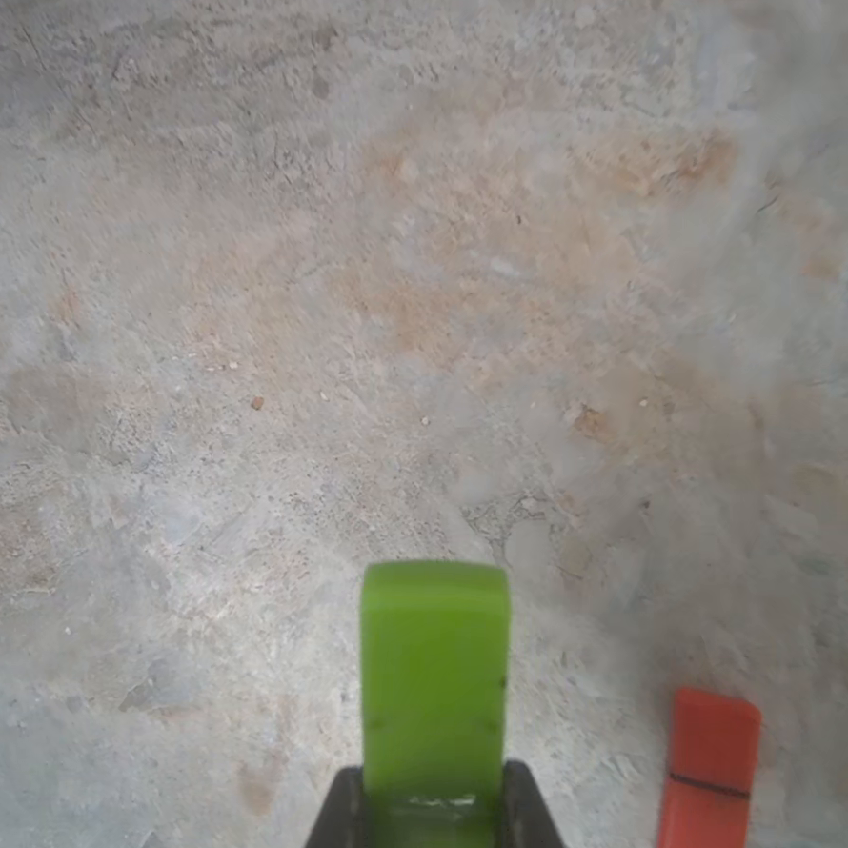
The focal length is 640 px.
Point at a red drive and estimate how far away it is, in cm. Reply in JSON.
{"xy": [704, 821], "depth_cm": 13.8}
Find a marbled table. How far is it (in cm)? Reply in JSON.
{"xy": [34, 216], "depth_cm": 19.7}
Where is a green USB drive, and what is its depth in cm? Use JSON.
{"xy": [434, 672], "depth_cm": 8.3}
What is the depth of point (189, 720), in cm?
17.5
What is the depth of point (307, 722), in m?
0.168
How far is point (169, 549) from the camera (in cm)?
18.0
